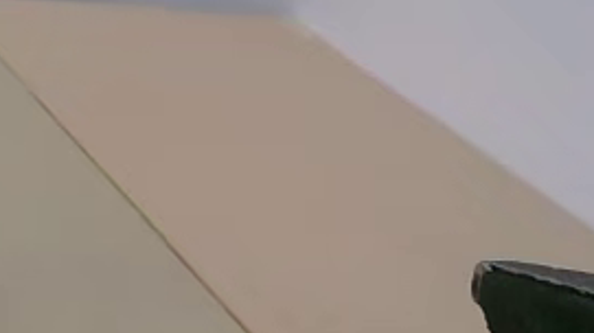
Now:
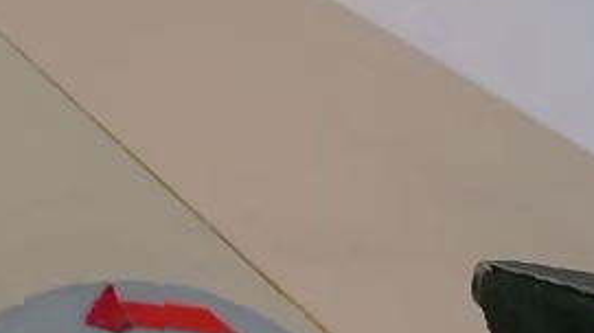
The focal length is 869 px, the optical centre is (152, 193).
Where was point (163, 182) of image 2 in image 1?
[173, 254]
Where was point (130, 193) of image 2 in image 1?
[139, 264]
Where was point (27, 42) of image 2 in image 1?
[49, 98]
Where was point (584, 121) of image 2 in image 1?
out of view
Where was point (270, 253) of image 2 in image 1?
out of view
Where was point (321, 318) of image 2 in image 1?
out of view
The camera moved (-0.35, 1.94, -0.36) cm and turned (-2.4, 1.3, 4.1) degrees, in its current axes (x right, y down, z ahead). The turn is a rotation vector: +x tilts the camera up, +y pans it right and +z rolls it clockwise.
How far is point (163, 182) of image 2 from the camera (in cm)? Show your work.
Match in image 1: (173, 254)
Lens distortion: small
Corrected for the turn = (173, 254) rotated by (2.4, -1.3, -4.1) degrees = (156, 217)
Disparity in y = 217 - 182 = 35 px
Pixels from centre = 217 - 193 = 24 px
Depth = (focal length * move down - pixels from centre * move ahead) / disparity = (869 * 1.94 - 24 * (-0.36)) / 35 = (1685.86 - (-8.64)) / 35 = 1694.5 / 35 = 48.4 cm
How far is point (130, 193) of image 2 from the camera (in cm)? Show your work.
Match in image 1: (139, 264)
Lens distortion: small
Corrected for the turn = (139, 264) rotated by (2.4, -1.3, -4.1) degrees = (123, 229)
Disparity in y = 229 - 193 = 36 px
Pixels from centre = 229 - 193 = 36 px
Depth = (focal length * move down - pixels from centre * move ahead) / disparity = (869 * 1.94 - 36 * (-0.36)) / 36 = (1685.86 - (-12.96)) / 36 = 1698.82 / 36 = 47.2 cm
